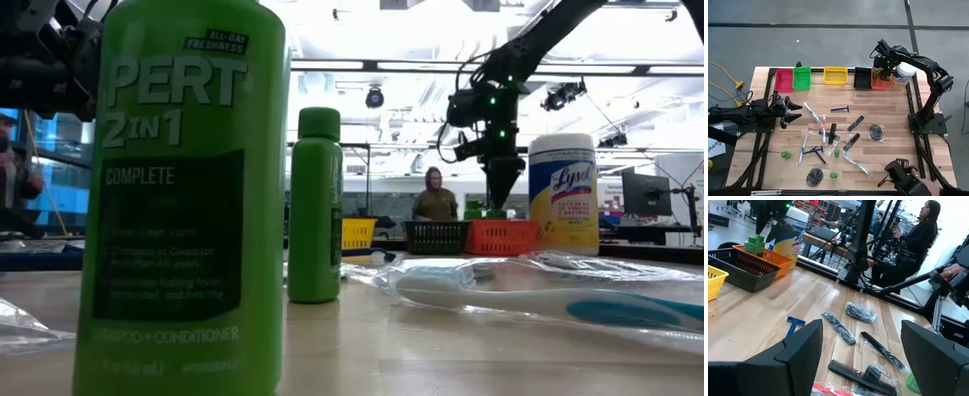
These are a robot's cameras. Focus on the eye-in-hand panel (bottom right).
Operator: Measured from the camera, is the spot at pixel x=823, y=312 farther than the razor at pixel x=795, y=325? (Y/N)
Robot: Y
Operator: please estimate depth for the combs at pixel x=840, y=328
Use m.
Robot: 0.438 metres
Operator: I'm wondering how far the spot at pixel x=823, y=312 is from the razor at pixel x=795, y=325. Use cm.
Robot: 11.7 centimetres
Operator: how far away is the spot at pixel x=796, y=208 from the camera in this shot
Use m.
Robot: 0.607 metres
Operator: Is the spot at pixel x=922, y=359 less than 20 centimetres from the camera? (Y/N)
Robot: Y
